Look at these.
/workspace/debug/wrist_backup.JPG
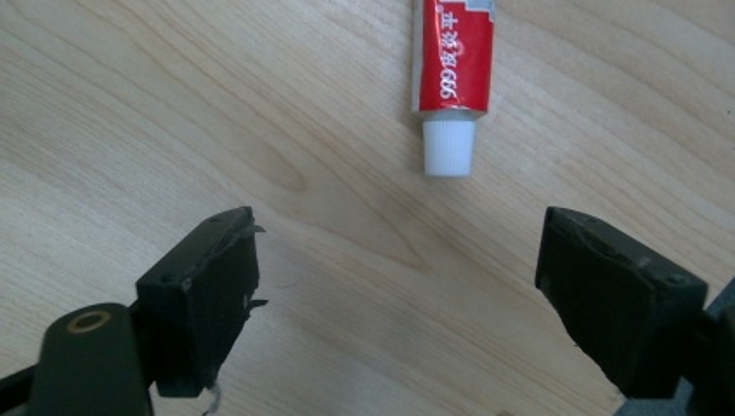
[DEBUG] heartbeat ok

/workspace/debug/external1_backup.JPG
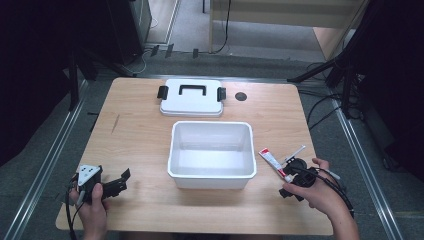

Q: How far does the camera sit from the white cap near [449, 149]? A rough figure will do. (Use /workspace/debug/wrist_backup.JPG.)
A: approx. 4 inches
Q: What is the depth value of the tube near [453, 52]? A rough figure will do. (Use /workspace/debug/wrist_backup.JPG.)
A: approx. 4 inches
